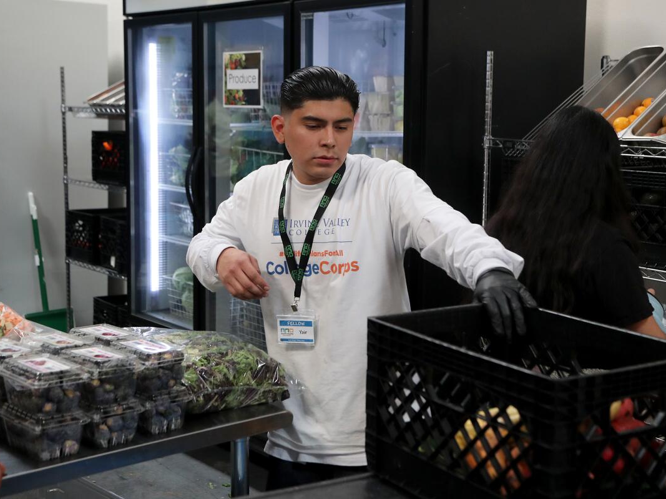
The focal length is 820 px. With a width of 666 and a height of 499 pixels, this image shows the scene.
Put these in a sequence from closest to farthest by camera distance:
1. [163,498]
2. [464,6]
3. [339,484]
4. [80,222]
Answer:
[339,484], [464,6], [163,498], [80,222]

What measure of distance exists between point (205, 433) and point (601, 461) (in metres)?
1.02

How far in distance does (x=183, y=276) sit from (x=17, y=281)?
6.01 feet

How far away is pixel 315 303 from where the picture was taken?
7.56ft

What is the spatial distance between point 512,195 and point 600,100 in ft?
3.39

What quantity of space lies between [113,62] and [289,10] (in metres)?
3.11

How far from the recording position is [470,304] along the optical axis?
4.69ft

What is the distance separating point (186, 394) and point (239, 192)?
83cm

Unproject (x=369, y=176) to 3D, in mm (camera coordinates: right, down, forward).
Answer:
(104, -210, 2356)

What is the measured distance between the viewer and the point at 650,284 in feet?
11.2

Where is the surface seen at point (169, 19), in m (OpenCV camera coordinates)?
(-0.87, -1.22, 4.37)

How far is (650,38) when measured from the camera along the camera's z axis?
3358 mm

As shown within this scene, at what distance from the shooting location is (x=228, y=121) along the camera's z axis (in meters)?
4.27

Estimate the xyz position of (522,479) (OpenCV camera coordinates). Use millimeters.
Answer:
(242, 295, 1052)

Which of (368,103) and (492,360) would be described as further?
(368,103)

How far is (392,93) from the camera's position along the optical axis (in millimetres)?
3606

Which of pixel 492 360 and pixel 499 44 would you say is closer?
pixel 492 360

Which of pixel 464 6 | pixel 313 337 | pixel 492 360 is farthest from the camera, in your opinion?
pixel 464 6

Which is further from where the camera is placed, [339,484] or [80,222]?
[80,222]

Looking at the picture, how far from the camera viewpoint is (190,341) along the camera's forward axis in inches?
82.4

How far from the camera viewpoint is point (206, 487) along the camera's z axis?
12.6ft

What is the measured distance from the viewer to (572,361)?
1.33m

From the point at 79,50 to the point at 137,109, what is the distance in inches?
61.5
